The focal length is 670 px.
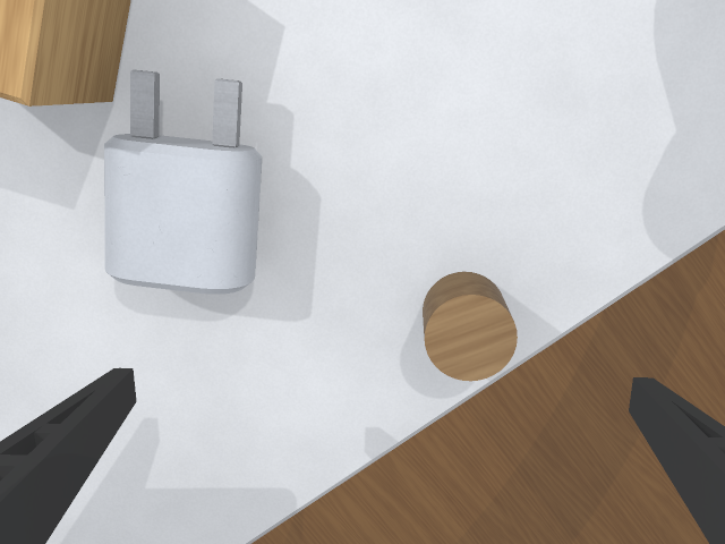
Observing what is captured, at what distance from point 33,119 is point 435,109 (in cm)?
11.5

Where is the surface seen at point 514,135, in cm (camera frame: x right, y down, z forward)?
(4.2, -3.8, 18.4)

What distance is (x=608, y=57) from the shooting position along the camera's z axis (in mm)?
177

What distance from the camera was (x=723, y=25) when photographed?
0.569ft

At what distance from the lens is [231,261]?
17.6 cm

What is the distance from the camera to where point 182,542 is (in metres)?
0.227

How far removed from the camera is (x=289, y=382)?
0.209 m

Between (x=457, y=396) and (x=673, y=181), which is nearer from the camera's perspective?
(x=673, y=181)

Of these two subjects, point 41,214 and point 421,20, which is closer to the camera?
point 421,20

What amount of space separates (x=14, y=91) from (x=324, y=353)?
4.28 inches

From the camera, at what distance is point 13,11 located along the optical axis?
0.458ft

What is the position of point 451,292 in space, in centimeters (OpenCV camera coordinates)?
(2.4, 0.6, 17.9)

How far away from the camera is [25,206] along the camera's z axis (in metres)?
0.199

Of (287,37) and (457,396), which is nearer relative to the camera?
(287,37)

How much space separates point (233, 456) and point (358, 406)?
0.045 meters

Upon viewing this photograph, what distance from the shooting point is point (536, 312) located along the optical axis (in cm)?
19.7

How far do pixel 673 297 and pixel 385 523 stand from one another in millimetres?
525

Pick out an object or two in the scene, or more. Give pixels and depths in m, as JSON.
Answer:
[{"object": "cylinder", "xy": [468, 326], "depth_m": 0.176}, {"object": "plug", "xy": [181, 198], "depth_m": 0.170}]
